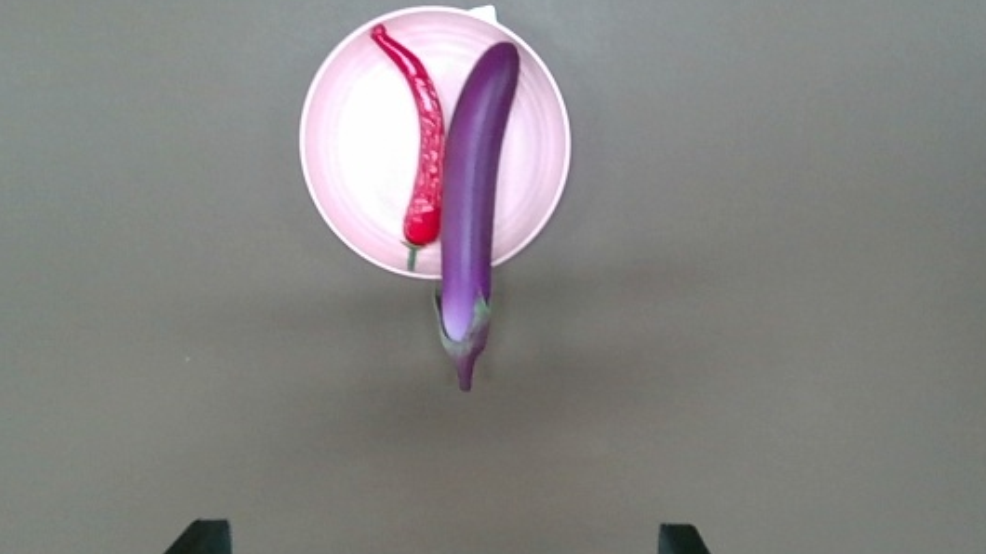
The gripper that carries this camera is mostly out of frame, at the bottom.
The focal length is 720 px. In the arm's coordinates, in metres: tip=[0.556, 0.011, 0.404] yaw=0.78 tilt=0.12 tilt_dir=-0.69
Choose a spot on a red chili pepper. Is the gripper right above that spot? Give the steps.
Red chili pepper: pixel (423, 216)
Where the gripper would land: (472, 254)
Error right in the image ≈ -0.036 m
Error up in the image ≈ 0.022 m
Image right, in the arm's axes = (cos(yaw), sin(yaw)) = (cos(0.78), sin(0.78)) = (0.711, 0.703)
Image up, in the arm's axes = (-sin(yaw), cos(yaw)) = (-0.703, 0.711)
Move = error right × image right + error up × image up = -0.036 × (0.711, 0.703) + 0.022 × (-0.703, 0.711) = (-0.041, -0.010) m
New position = tip + move = (0.556, 0.011) + (-0.041, -0.010) = (0.515, 0.001) m
Distance to move = √((-0.041)² + (-0.010)²) = 0.042 m
Lined up (within 0.02 m)? 0.042 ≥ 0.02, so no
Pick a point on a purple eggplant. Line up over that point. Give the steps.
Purple eggplant: pixel (490, 90)
Where the gripper would land: (472, 254)
Error right in the image ≈ 0.015 m
Error up in the image ≈ 0.112 m
Image right, in the arm's axes = (cos(yaw), sin(yaw)) = (cos(0.78), sin(0.78)) = (0.711, 0.703)
Image up, in the arm's axes = (-sin(yaw), cos(yaw)) = (-0.703, 0.711)
Move = error right × image right + error up × image up = 0.015 × (0.711, 0.703) + 0.112 × (-0.703, 0.711) = (-0.068, 0.090) m
New position = tip + move = (0.556, 0.011) + (-0.068, 0.090) = (0.488, 0.101) m
Distance to move = √((-0.068)² + 0.090²) = 0.113 m
Lined up before moving (within 0.02 m)? 0.113 ≥ 0.02, so no
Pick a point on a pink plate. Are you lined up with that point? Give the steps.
Pink plate: pixel (361, 136)
Where the gripper would land: (472, 254)
Error right in the image ≈ -0.083 m
Error up in the image ≈ 0.081 m
Image right, in the arm's axes = (cos(yaw), sin(yaw)) = (cos(0.78), sin(0.78)) = (0.711, 0.703)
Image up, in the arm's axes = (-sin(yaw), cos(yaw)) = (-0.703, 0.711)
Move = error right × image right + error up × image up = -0.083 × (0.711, 0.703) + 0.081 × (-0.703, 0.711) = (-0.116, -0.001) m
New position = tip + move = (0.556, 0.011) + (-0.116, -0.001) = (0.440, 0.010) m
Distance to move = √((-0.116)² + (-0.001)²) = 0.116 m
Lined up (within 0.02 m)? 0.116 ≥ 0.02, so no
